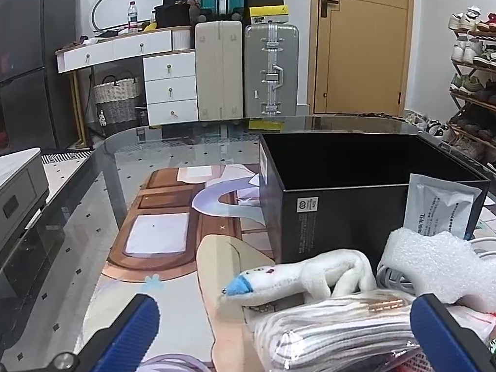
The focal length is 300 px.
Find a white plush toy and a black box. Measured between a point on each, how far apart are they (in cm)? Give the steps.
White plush toy: pixel (342, 271), depth ≈ 18.3 cm
Black box: pixel (332, 191), depth ≈ 18.8 cm
Difference in the image plane ≈ 5.0 cm
Depth difference = 18.8 - 18.3 = 0.5 cm
Distance = sqrt(difference in the image plane^2 + depth difference^2) = sqrt(5.0^2 + 0.5^2) = 5.0 cm
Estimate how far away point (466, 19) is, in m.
1.293
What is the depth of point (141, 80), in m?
1.740
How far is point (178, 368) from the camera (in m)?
0.146
